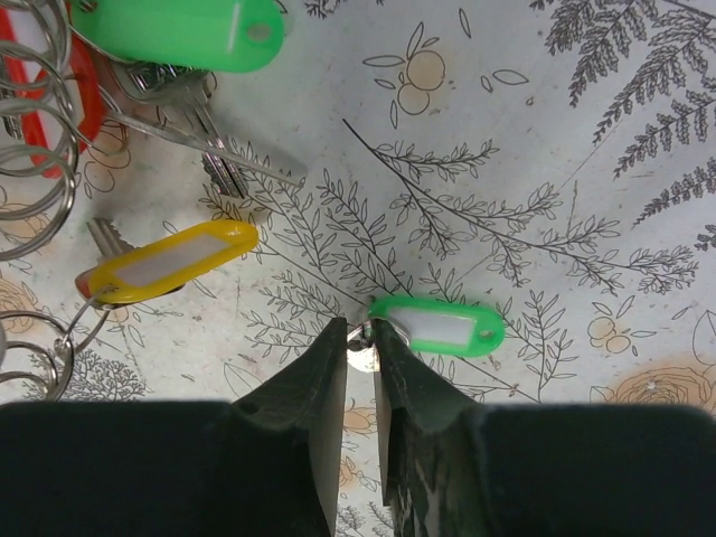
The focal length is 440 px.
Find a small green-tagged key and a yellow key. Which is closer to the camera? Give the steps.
Small green-tagged key: at (436, 327), depth ≈ 15.2 cm
Yellow key: at (145, 273), depth ≈ 10.9 cm
Compare the depths: 10.9 < 15.2
Closer: yellow key
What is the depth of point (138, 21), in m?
0.103
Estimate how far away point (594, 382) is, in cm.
16.4
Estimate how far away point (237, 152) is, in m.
0.127
